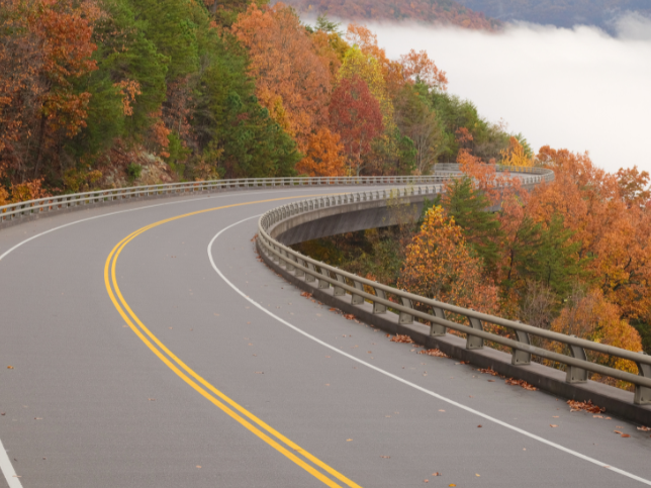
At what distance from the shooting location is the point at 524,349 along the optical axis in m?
15.2

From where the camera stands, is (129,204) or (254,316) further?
(129,204)

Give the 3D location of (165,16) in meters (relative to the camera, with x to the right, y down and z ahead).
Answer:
(-11.83, -16.83, 63.99)

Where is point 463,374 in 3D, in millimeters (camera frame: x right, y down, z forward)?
(2350, 2229, 15711)

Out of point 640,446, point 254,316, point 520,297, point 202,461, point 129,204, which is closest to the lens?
point 202,461

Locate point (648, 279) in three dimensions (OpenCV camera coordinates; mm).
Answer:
(24958, 2651, 71837)

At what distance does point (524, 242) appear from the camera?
6607 cm

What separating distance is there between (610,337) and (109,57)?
37296 mm

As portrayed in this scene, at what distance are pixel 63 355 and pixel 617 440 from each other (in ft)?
29.1

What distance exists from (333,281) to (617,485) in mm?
15161

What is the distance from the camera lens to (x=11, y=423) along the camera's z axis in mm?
10723

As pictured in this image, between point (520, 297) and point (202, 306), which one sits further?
point (520, 297)

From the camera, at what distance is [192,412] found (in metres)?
11.8

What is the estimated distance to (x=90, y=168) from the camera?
186 ft

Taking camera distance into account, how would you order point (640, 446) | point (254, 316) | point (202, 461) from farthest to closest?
point (254, 316) → point (640, 446) → point (202, 461)

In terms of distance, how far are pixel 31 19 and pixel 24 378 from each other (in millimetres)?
38598

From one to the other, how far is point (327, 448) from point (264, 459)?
92cm

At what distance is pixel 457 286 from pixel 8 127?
1135 inches

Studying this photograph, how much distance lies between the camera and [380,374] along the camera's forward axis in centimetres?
1526

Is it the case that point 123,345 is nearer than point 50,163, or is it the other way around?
point 123,345

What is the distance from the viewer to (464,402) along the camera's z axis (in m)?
13.5

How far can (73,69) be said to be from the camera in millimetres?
50750

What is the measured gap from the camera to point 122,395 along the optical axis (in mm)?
12572
